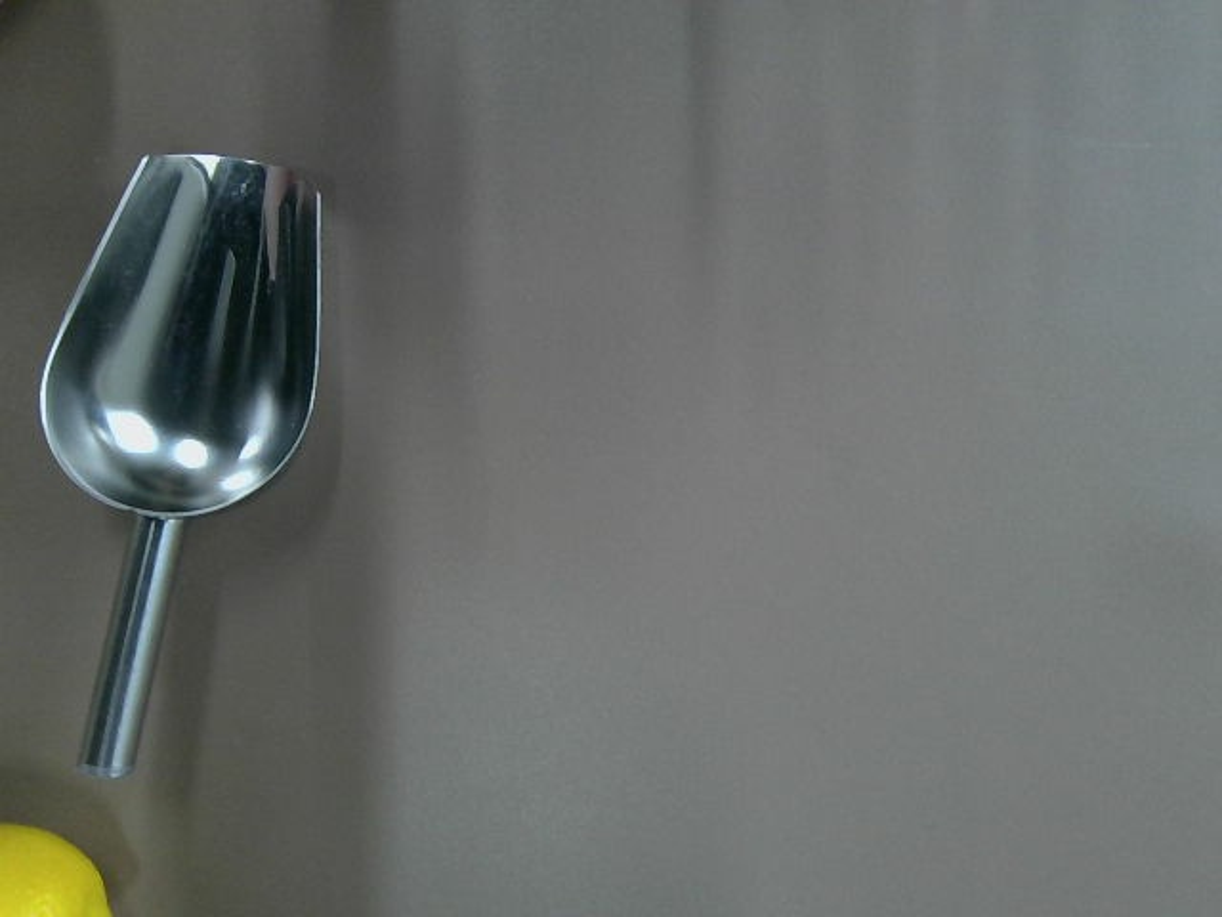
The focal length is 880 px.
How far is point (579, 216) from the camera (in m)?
0.373
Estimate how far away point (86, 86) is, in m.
0.357
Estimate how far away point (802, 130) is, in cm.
37.8
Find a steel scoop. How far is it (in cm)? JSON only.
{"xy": [180, 373], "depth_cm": 33.6}
